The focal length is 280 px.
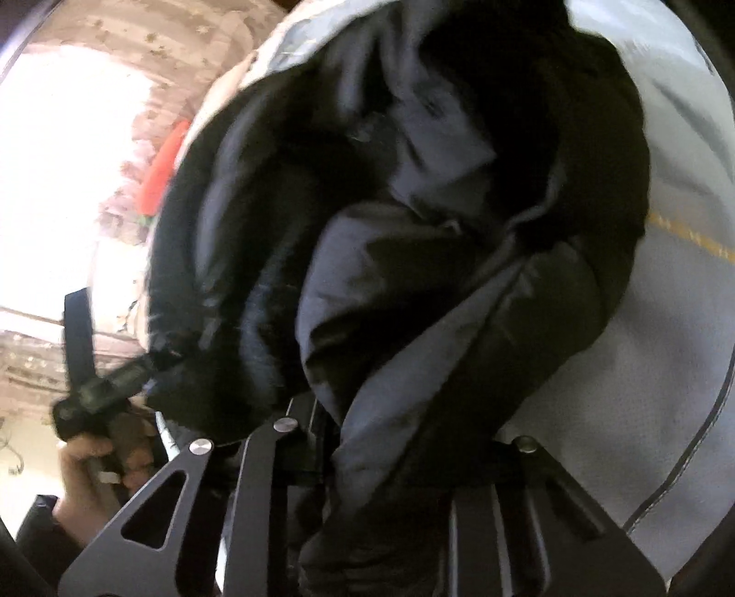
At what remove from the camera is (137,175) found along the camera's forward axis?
3.094 feet

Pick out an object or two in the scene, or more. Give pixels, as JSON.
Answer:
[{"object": "jacket", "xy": [413, 285]}, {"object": "sheet", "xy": [643, 367]}]

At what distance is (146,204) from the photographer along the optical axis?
95.8cm

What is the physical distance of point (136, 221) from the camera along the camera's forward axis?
3.342 ft

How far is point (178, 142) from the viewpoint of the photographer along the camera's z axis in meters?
0.916

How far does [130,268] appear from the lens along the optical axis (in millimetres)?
883

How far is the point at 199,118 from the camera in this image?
0.830 meters

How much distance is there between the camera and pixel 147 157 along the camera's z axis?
0.935 meters

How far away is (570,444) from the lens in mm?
96
